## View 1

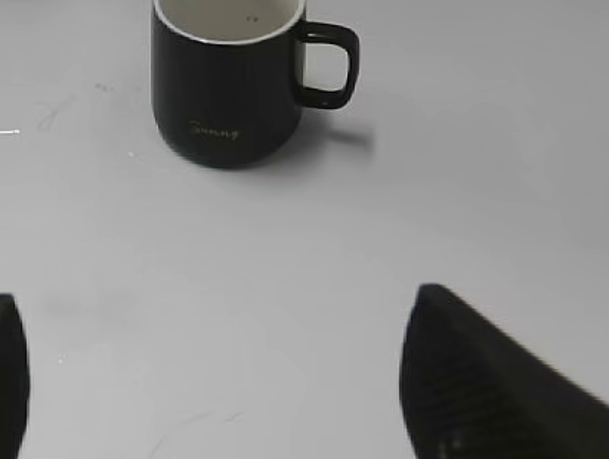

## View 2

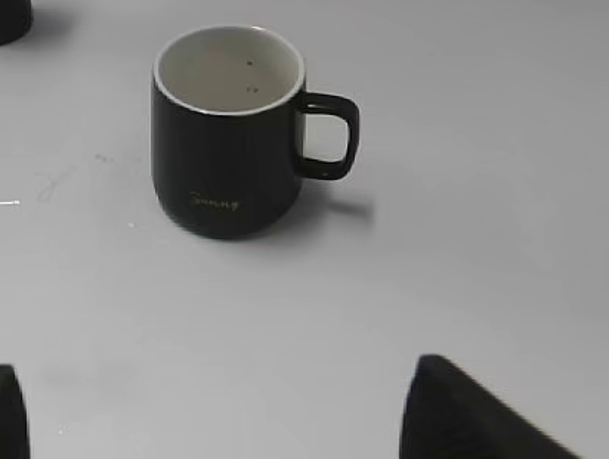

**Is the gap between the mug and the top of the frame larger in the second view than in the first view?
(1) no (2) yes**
2

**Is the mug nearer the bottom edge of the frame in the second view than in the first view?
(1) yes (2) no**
1

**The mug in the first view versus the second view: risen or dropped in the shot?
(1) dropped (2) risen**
2

